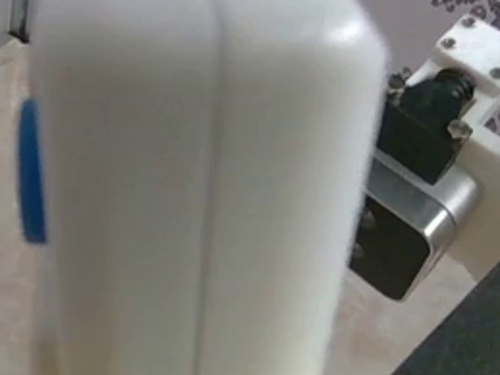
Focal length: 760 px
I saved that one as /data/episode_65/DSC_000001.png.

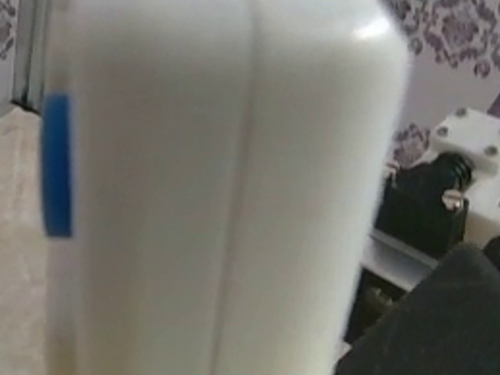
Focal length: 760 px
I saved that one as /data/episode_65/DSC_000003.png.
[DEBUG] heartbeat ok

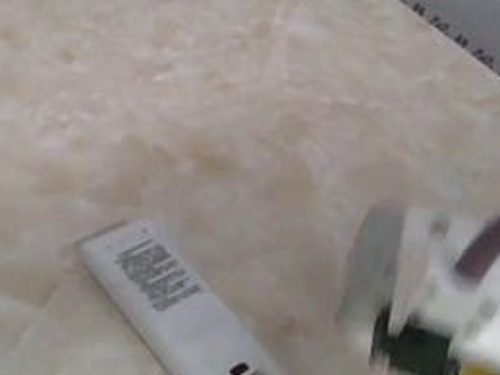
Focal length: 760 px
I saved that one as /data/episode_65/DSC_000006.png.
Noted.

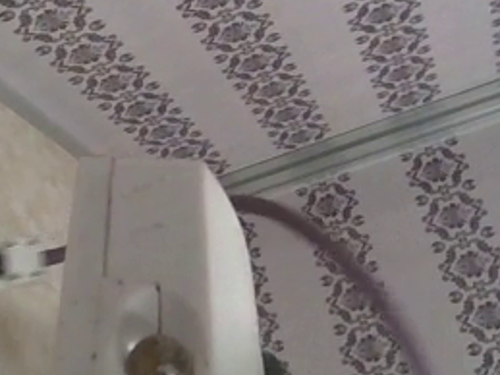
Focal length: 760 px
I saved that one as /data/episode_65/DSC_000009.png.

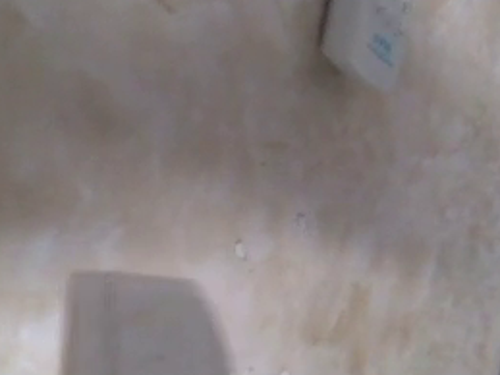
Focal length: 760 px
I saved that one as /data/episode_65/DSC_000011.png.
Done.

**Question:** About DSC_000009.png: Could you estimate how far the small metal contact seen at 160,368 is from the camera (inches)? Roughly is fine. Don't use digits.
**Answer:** Two inches.

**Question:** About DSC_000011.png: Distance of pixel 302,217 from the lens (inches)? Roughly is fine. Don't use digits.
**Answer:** Fourteen inches.

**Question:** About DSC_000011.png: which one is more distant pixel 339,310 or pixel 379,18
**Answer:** Pixel 339,310.

